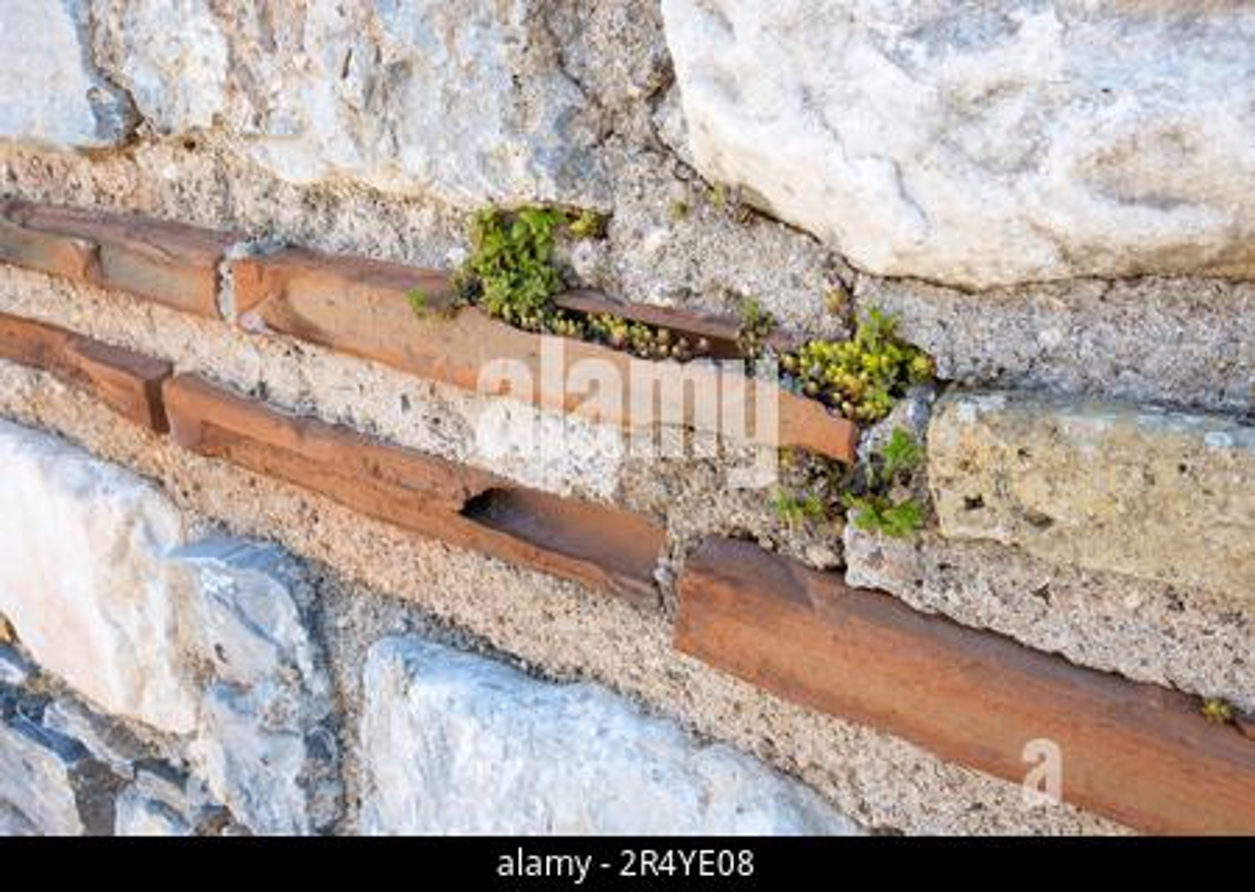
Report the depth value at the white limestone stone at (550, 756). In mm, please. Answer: 759 mm
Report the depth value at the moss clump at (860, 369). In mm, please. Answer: 648 mm
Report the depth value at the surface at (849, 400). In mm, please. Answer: 650 mm
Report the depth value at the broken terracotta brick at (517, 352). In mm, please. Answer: 726 mm
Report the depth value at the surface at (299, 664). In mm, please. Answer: 883 mm
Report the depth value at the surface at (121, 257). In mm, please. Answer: 891 mm
